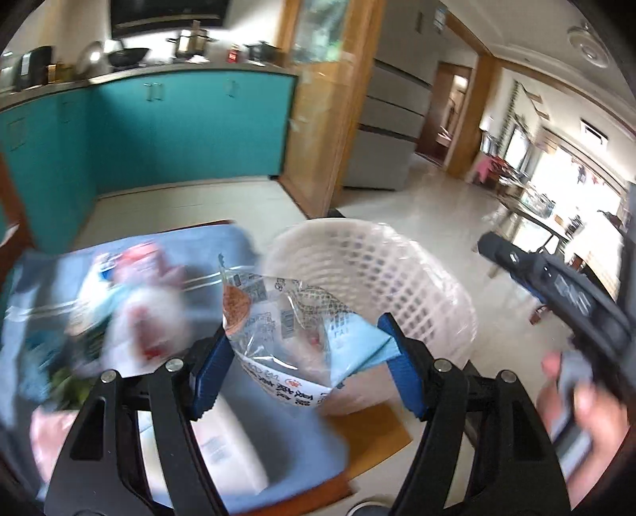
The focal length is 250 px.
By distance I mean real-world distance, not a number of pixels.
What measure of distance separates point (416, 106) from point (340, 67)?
94.2 centimetres

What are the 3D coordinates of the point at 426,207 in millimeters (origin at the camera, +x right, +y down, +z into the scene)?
(1000, -411, 1869)

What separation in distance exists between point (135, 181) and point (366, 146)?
1.552 m

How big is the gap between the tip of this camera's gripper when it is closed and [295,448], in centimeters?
13.3

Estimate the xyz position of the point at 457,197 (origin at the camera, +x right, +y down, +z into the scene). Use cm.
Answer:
(173.1, -67.8, 239.6)

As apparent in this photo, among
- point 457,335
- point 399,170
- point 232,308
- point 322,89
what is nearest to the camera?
point 232,308

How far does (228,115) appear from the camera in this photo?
47.89 inches

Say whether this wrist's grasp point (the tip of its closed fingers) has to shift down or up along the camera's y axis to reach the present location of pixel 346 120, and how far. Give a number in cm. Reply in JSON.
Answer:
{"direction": "up", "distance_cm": 60.9}

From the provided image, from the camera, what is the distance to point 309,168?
1273mm

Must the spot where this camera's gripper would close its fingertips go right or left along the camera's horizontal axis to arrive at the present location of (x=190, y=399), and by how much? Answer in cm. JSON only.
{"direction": "left", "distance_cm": 3.7}

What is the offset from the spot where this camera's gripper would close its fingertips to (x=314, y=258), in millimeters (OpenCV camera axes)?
(11, -31, 257)

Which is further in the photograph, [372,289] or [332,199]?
[332,199]

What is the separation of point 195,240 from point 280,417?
0.885ft

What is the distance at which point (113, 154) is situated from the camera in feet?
3.297

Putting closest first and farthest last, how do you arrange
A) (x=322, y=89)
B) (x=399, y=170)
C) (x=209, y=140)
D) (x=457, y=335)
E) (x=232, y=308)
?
(x=232, y=308)
(x=457, y=335)
(x=322, y=89)
(x=209, y=140)
(x=399, y=170)

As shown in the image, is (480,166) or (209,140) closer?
(209,140)

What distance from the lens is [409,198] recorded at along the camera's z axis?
1.941m

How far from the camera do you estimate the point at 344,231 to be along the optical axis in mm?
383

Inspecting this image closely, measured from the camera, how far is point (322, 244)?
1.238ft

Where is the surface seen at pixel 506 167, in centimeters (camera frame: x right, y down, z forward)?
(332.2, -147.7, 287.5)

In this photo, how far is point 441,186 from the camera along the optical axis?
8.332ft

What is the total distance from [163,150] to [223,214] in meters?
0.581

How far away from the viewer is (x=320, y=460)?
154mm

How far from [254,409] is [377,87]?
172.5 centimetres

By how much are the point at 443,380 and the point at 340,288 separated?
0.387 metres

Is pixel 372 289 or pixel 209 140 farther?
pixel 209 140

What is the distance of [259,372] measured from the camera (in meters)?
0.093
